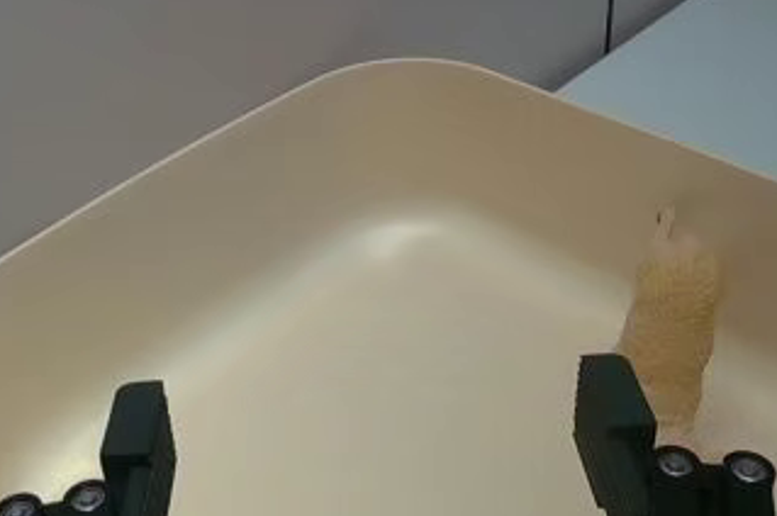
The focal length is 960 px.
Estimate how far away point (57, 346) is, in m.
0.32
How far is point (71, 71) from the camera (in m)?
0.30
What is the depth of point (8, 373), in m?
0.30
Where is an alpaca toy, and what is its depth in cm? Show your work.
Location: (668, 334)
Opposite edges: (625, 324), (712, 335)
Span in pixels = √((712 - 625)² + (335 - 324)²) = 88 px
Actual span ≈ 2.6 cm
Depth = focal length × actual span / span in pixels = 960 × 2.6 / 88 = 28.4 cm
